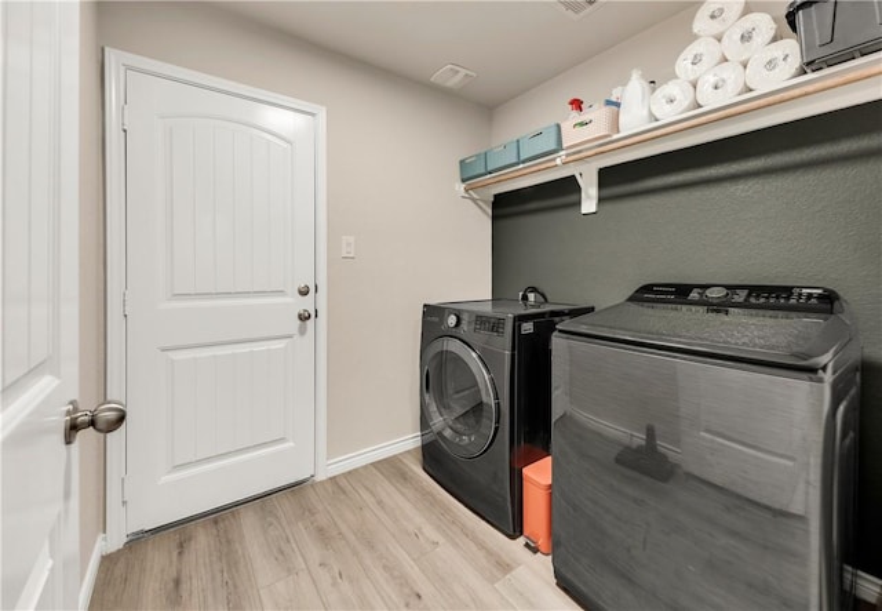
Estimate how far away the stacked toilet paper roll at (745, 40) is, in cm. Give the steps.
Edges: (724, 55), (772, 17)
Physical size: about 22.1 cm
Apparent size = sqrt((772 - 724)^2 + (55 - 17)^2) = 61 px
Focal length: about 390 px
Distance = focal length * physical size / apparent size = 390 * 22.1 / 61 = 141.3 cm
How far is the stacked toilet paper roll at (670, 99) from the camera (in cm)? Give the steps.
Edges: (649, 107), (695, 89)
Physical size: about 19.5 cm
Apparent size = sqrt((695 - 649)^2 + (107 - 89)^2) = 49 px
Distance = focal length * physical size / apparent size = 390 * 19.5 / 49 = 155.2 cm
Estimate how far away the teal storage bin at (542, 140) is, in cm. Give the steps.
Edges: (518, 150), (561, 136)
Physical size: about 23.4 cm
Apparent size = sqrt((561 - 518)^2 + (150 - 136)^2) = 45 px
Distance = focal length * physical size / apparent size = 390 * 23.4 / 45 = 202.8 cm
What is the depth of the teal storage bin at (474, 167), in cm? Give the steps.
Edges: (484, 152), (461, 181)
Physical size: about 24.1 cm
Apparent size = sqrt((484 - 461)^2 + (181 - 152)^2) = 37 px
Distance = focal length * physical size / apparent size = 390 * 24.1 / 37 = 254.0 cm
